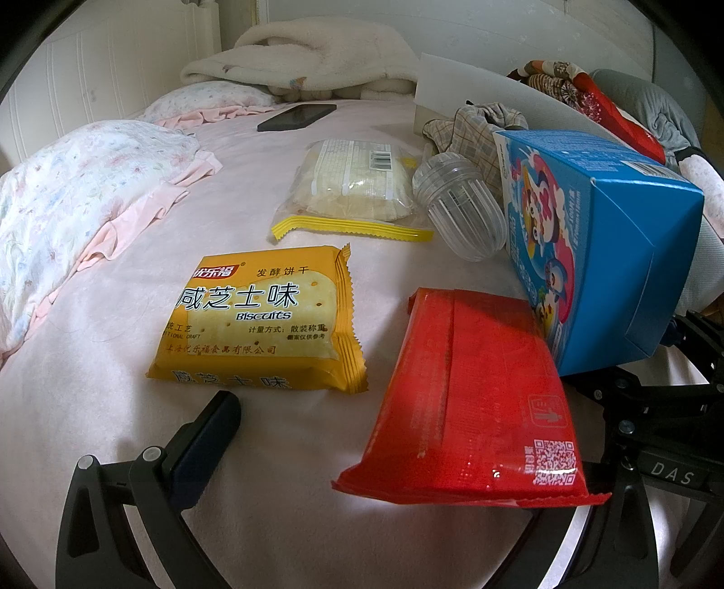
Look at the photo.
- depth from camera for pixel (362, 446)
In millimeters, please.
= 92
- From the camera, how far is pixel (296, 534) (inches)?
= 2.8
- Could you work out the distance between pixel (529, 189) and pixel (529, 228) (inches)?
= 0.7
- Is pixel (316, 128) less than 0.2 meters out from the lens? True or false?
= false
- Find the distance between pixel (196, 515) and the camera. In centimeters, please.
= 6.9
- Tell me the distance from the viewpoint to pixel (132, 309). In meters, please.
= 0.130
